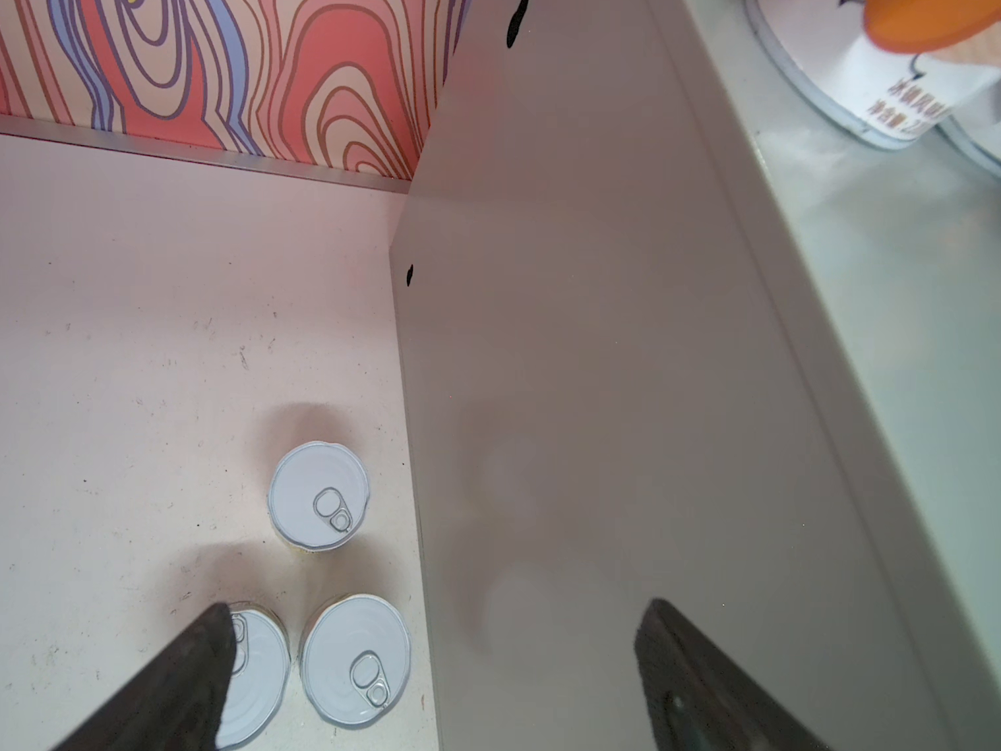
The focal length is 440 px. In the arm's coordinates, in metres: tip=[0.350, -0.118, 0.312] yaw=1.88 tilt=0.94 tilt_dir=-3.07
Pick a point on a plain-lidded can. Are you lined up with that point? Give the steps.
Plain-lidded can: at (885, 57)
Spot straight below the gripper: (319, 613)
Error right in the image ≈ 0.111 m
Error up in the image ≈ 0.133 m
Image right, in the arm's axes = (cos(yaw), sin(yaw)) = (cos(1.88), sin(1.88)) = (-0.304, 0.953)
Image up, in the arm's axes = (-sin(yaw), cos(yaw)) = (-0.953, -0.304)
Move = error right × image right + error up × image up = 0.111 × (-0.304, 0.953) + 0.133 × (-0.953, -0.304) = (-0.160, 0.065) m
New position = tip + move = (0.350, -0.118) + (-0.160, 0.065) = (0.190, -0.053) m
Distance to move = √((-0.160)² + 0.065²) = 0.173 m
Lined up (within 0.02 m)? 0.173 ≥ 0.02, so no
